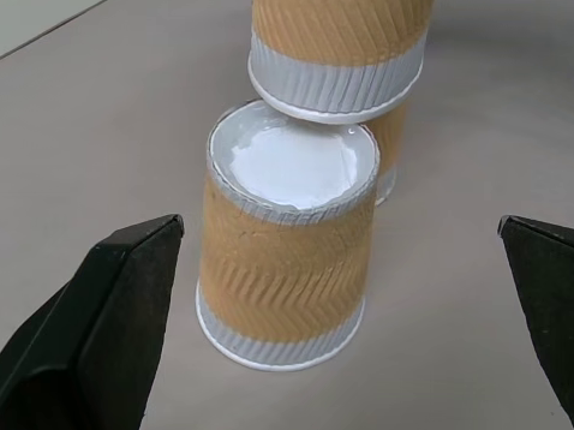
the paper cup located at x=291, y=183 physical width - 5 cm
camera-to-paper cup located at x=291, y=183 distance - 13 cm
